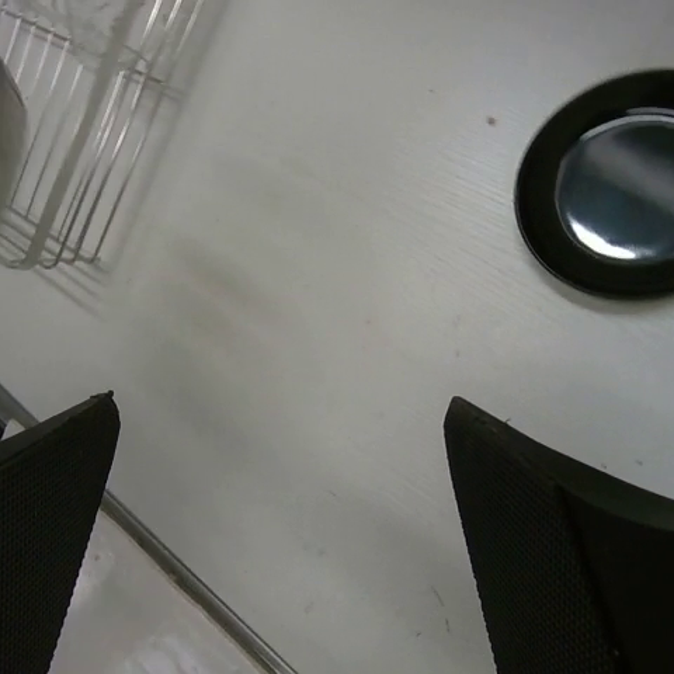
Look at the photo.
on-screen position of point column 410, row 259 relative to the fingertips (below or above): Above.
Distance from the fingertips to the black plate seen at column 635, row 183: 0.333 m.
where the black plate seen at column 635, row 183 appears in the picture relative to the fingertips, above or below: Above.
